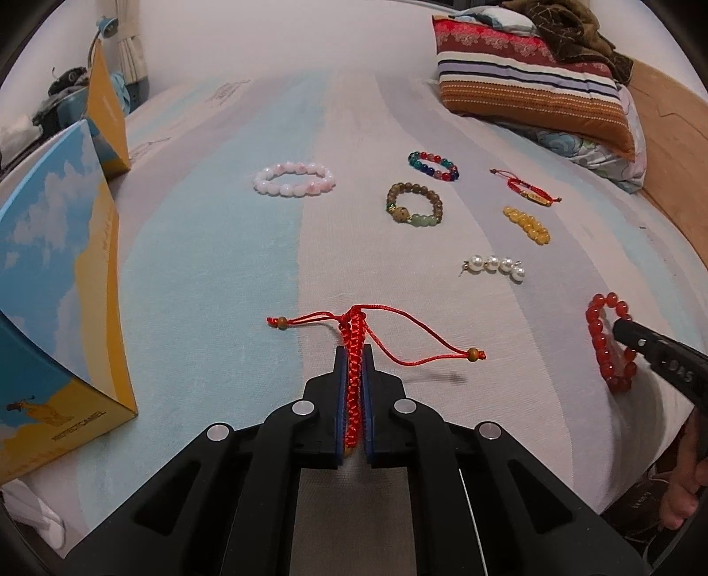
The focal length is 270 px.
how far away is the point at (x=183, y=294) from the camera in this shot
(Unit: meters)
0.150 meters
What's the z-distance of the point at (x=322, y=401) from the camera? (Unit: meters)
0.082 meters
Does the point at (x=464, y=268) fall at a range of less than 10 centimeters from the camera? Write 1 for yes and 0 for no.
0
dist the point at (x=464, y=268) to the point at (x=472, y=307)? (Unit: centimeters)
3.4 centimeters
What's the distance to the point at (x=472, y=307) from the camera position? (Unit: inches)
6.3 inches
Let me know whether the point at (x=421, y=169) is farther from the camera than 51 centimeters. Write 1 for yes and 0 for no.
0
